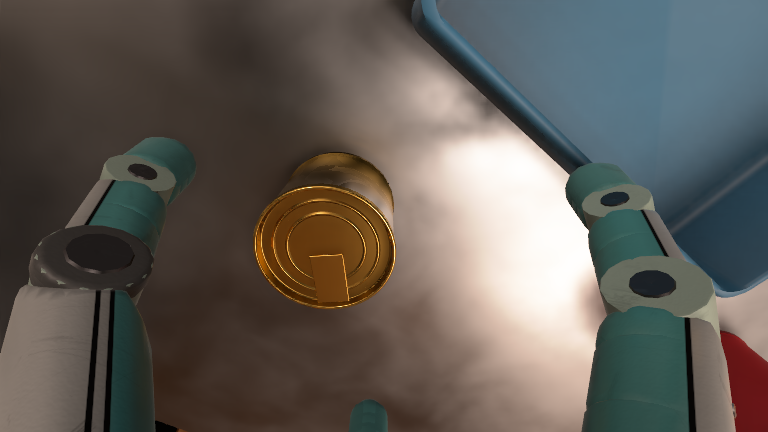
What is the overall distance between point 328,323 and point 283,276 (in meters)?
0.083

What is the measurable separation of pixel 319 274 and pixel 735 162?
20.7 cm

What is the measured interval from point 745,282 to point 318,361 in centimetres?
22.7

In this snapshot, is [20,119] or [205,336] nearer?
[20,119]

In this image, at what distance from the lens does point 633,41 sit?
14.4 cm

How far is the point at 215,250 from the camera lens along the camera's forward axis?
0.194 meters

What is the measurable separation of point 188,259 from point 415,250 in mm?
131

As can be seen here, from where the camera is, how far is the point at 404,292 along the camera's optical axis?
206mm

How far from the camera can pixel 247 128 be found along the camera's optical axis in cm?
16.5

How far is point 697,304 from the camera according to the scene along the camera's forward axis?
59 mm

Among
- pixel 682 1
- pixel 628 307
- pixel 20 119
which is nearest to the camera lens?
pixel 628 307

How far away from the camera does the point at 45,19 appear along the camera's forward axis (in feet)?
0.478

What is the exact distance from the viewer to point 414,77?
155mm

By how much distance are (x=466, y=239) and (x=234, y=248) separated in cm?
13.1

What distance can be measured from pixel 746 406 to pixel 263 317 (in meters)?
0.270

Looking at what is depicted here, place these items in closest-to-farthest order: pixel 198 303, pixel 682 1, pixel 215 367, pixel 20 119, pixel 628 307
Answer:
pixel 628 307
pixel 682 1
pixel 20 119
pixel 198 303
pixel 215 367

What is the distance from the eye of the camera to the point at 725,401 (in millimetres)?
49

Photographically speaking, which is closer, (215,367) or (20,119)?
(20,119)

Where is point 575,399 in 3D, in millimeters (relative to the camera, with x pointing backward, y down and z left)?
(-246, 133, -138)

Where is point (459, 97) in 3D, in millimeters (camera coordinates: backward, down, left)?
(-158, -55, -35)

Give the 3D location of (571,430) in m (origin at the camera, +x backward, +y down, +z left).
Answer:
(-0.261, 0.164, -0.144)

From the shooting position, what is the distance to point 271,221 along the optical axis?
13.5 cm
